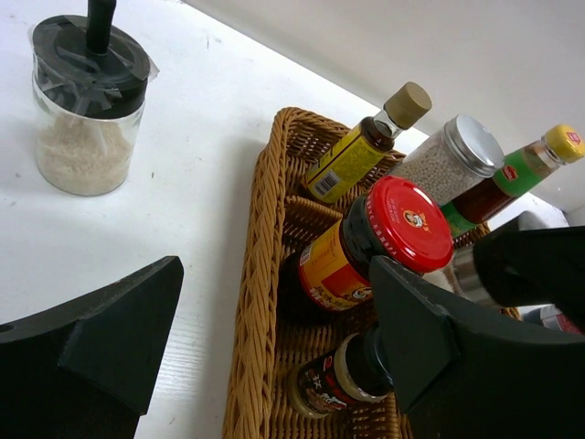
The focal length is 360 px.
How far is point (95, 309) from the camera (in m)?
0.088
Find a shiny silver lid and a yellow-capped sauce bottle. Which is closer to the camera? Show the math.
Shiny silver lid: pixel (472, 144), depth ≈ 28.6 cm
Yellow-capped sauce bottle: pixel (344, 165), depth ≈ 32.7 cm
Depths: 28.6 < 32.7
Closer to the camera: shiny silver lid
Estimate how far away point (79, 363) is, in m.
0.078
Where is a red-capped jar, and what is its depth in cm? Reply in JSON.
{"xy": [395, 221], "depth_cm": 20.6}
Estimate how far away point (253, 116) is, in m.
0.422
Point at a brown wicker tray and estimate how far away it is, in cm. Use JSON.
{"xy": [305, 219], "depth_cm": 31.6}
